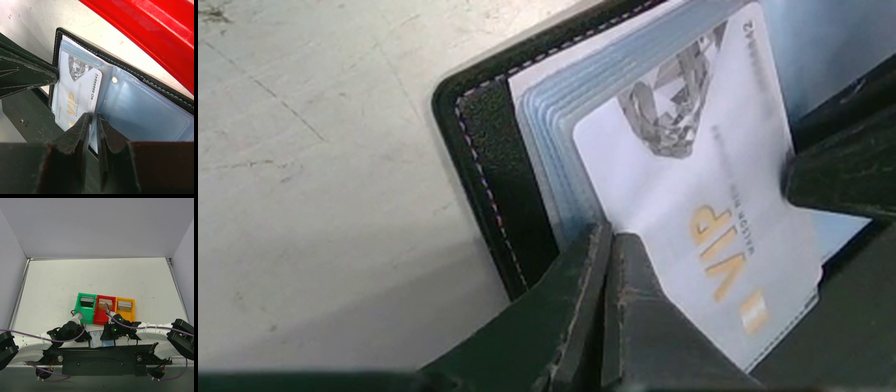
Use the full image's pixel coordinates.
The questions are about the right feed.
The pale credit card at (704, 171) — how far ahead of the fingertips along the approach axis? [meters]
It's 0.021 meters.
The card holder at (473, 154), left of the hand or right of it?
From what I can see, left.
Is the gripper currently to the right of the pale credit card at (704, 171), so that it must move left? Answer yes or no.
No.
